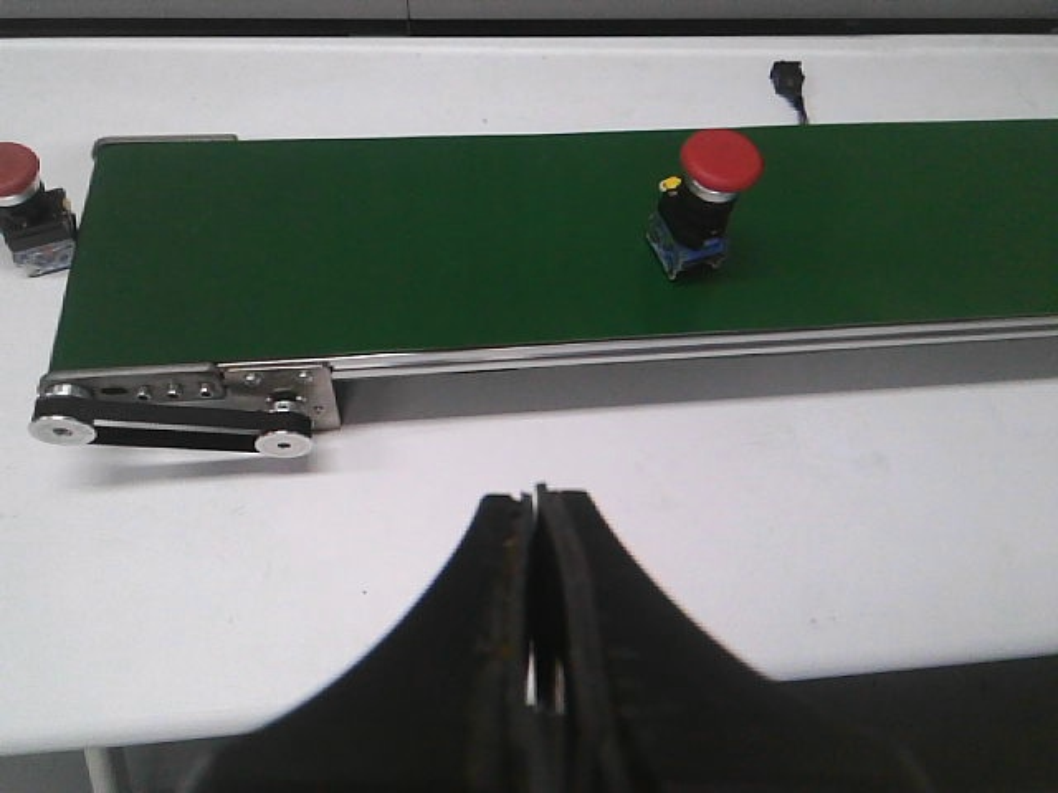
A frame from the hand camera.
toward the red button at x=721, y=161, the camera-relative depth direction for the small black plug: closer
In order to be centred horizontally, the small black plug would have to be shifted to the left.
